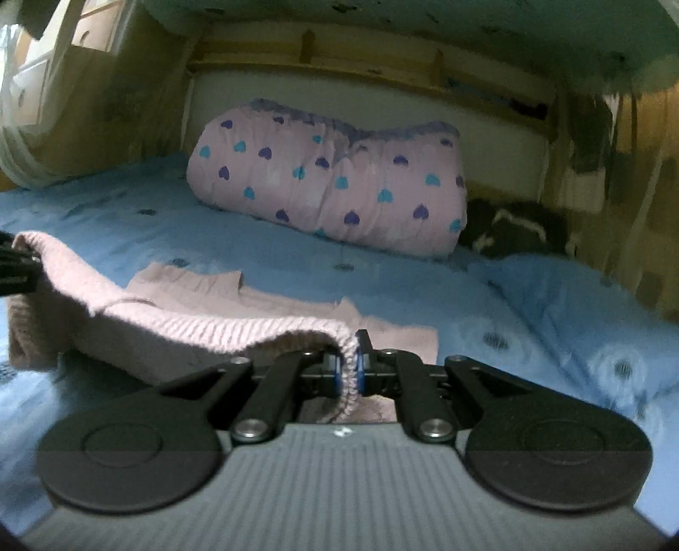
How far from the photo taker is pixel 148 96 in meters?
1.115

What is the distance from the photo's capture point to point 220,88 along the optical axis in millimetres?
1387

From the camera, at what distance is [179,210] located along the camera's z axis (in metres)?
0.883

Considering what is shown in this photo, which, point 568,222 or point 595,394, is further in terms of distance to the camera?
point 568,222

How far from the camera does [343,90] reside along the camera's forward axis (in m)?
1.323

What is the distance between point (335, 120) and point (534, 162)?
99.5cm

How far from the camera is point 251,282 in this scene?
54.4 centimetres

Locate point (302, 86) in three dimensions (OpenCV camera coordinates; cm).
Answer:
(-19.9, -83.7, 134.2)

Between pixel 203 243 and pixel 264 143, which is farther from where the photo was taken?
pixel 264 143

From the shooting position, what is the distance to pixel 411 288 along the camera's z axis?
26.57 inches

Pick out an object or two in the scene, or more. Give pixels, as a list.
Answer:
- pale cord (526, 223)

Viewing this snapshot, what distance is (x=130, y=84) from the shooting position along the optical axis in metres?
0.956

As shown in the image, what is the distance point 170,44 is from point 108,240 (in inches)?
45.06

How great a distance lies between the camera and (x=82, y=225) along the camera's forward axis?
58.4cm

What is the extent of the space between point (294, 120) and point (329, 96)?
20.28 inches

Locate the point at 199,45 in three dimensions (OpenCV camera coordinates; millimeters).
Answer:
(-768, -1145, 1258)

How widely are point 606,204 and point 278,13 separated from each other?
1.570 metres

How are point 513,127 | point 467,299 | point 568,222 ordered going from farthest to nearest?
point 513,127
point 568,222
point 467,299
